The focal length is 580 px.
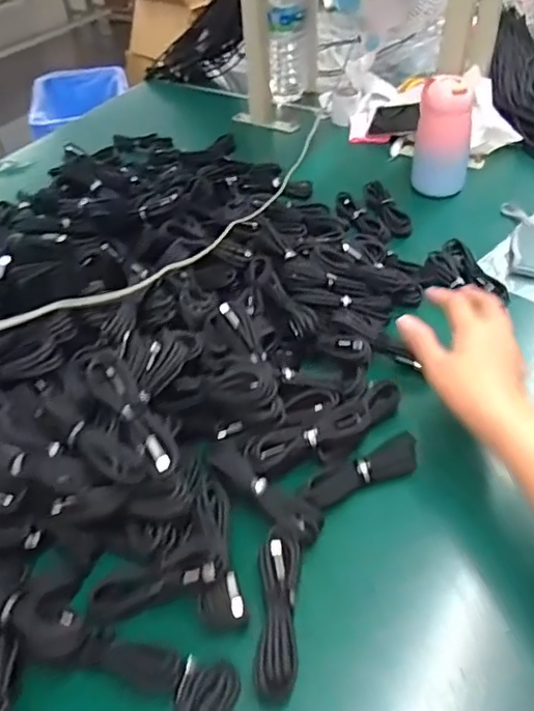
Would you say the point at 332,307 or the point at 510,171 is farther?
the point at 510,171

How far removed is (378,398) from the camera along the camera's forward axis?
551 millimetres

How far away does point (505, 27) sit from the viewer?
1237 millimetres

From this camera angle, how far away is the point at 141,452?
0.43 meters

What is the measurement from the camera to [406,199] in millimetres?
861

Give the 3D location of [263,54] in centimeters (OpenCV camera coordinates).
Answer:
(-0.5, -50.2, 94.5)

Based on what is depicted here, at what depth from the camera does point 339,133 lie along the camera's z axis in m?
0.97

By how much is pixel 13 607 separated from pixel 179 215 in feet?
1.45

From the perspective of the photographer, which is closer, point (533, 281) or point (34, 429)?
point (34, 429)

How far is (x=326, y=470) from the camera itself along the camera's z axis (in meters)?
0.49

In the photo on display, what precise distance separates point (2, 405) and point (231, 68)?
100.7cm

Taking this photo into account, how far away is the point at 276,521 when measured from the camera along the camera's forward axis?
1.496ft

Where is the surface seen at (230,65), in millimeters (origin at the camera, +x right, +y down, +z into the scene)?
(-78, -623, 1220)

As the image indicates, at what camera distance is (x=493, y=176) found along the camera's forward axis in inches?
33.94

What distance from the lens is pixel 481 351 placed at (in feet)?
1.47

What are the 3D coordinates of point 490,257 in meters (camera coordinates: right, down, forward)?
(0.282, -0.124, 0.723)

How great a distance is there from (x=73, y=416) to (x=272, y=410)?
16.0cm

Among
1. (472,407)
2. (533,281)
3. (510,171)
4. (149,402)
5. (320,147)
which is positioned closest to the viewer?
(472,407)

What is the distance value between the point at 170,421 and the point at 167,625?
15.6cm

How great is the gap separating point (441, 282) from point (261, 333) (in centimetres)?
22.4

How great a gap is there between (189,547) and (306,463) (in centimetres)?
12.3

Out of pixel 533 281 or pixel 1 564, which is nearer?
pixel 1 564

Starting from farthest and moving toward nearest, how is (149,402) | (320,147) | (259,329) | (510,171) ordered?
(320,147) > (510,171) > (259,329) > (149,402)
